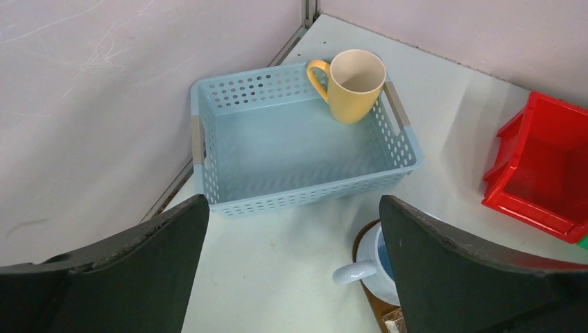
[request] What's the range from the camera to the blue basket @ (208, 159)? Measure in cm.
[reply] about 42.3 cm
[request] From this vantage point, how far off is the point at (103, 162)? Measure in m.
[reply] about 0.376 m
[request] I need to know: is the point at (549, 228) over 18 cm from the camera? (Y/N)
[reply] Y
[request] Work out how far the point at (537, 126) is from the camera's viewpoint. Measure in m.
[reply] about 0.463 m
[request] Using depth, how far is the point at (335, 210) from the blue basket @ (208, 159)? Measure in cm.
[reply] about 19.8 cm
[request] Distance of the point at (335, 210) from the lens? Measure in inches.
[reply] about 17.5 in
